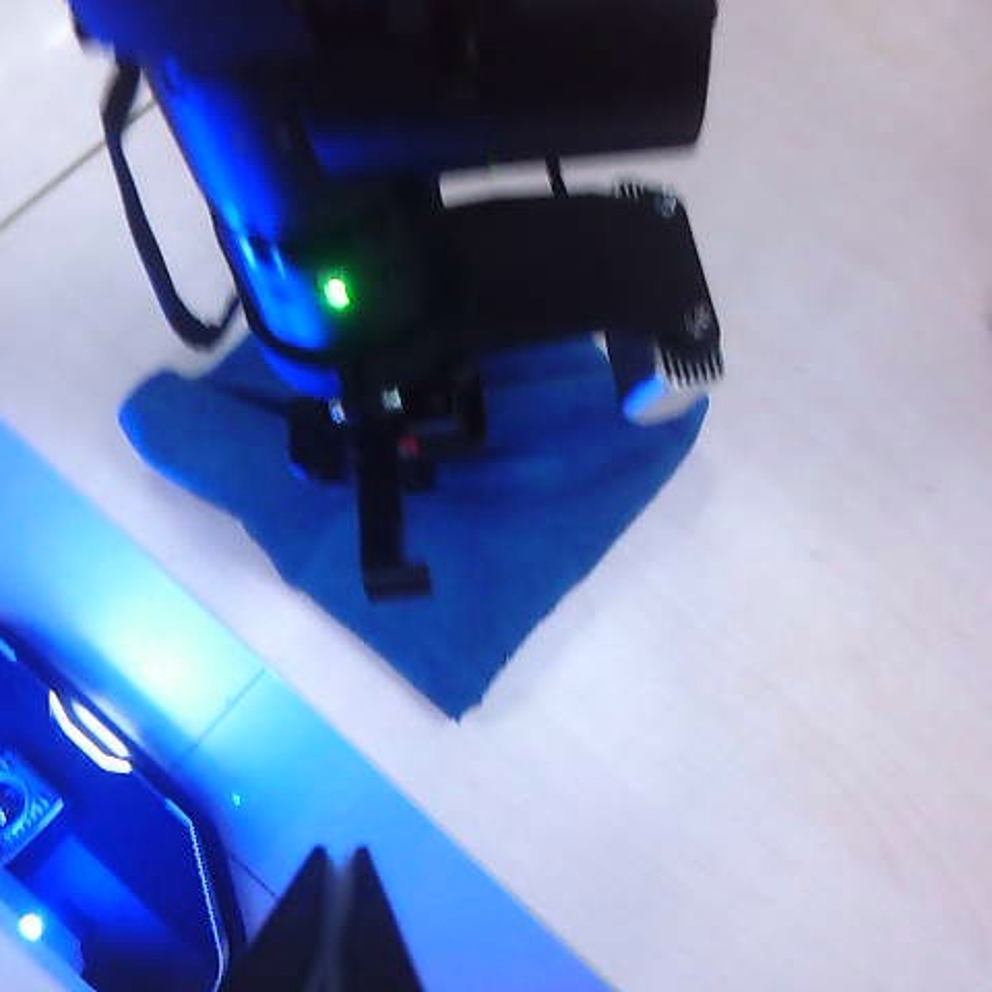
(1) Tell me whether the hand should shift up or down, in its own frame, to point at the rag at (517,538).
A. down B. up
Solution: A
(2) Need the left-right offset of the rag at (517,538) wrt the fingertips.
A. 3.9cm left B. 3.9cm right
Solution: B
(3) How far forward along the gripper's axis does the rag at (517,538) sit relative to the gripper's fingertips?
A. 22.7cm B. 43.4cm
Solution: A
